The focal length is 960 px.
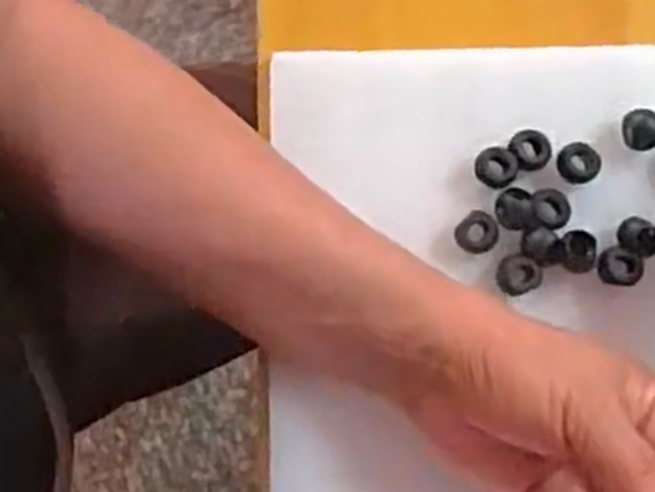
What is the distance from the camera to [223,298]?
38.6 centimetres

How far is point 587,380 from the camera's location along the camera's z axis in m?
0.360

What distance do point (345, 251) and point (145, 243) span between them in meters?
0.078

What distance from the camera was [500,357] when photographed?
36.8 centimetres

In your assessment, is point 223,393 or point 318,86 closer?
point 318,86

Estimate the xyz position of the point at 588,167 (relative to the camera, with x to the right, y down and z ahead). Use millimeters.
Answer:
(110, -34, 425)

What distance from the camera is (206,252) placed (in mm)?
377

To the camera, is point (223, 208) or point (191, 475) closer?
point (223, 208)

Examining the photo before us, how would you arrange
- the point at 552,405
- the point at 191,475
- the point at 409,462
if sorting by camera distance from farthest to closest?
the point at 191,475, the point at 409,462, the point at 552,405

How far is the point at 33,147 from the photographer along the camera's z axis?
352mm

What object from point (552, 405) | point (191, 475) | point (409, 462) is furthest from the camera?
point (191, 475)

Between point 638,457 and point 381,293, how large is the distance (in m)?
0.103

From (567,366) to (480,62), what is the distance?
0.147 meters

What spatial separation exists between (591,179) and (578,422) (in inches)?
4.59

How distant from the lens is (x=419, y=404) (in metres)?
0.399

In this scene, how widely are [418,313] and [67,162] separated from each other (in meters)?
0.145

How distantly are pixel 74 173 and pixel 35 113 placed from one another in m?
0.028

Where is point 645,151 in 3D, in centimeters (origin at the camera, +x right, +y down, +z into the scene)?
(13.5, -4.1, 43.0)

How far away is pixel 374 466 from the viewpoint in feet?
1.313

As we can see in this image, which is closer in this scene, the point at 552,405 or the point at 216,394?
the point at 552,405

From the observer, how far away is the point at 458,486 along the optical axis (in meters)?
0.396

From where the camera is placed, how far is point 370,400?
0.400 m

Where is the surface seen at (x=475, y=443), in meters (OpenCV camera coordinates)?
(0.057, 0.077, 0.395)
